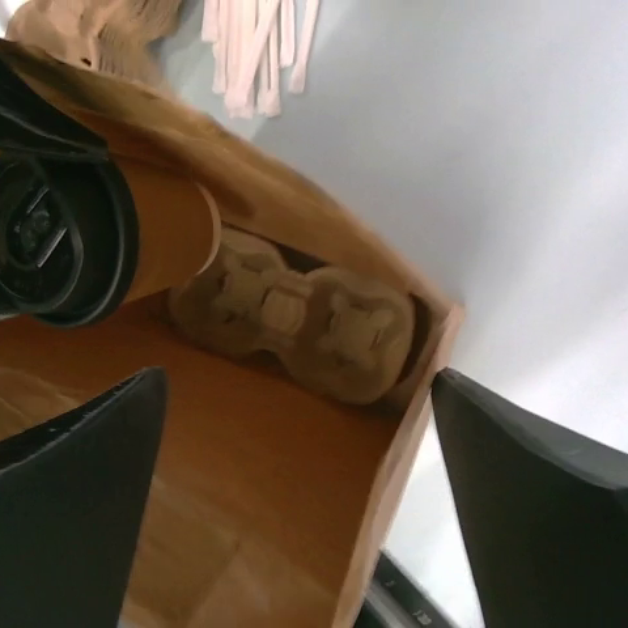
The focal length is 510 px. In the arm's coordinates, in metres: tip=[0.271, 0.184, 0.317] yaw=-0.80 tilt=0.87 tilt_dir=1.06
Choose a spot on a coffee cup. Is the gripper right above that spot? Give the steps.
Coffee cup: at (168, 223)
Spot straight below the gripper: (408, 307)
Error right in the image ≈ -0.093 m
Error up in the image ≈ 0.052 m
Image right, in the arm's axes = (cos(yaw), sin(yaw)) = (cos(-0.80), sin(-0.80)) = (0.697, -0.717)
Image up, in the arm's axes = (-sin(yaw), cos(yaw)) = (0.717, 0.697)
Move = error right · image right + error up · image up = -0.093 · (0.697, -0.717) + 0.052 · (0.717, 0.697) = (-0.028, 0.103) m
Target = tip + move = (0.271, 0.184) + (-0.028, 0.103) = (0.243, 0.287) m
Distance to move = √((-0.028)² + 0.103²) = 0.107 m
Lined up (within 0.02 m)? 0.107 ≥ 0.02, so no
